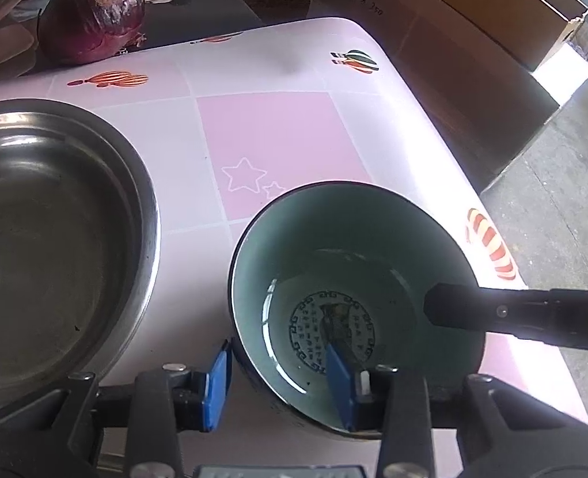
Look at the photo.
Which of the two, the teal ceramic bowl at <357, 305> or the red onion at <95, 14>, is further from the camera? the red onion
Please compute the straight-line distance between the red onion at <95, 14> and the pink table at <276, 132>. about 0.186m
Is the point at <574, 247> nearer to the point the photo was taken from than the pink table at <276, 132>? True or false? false
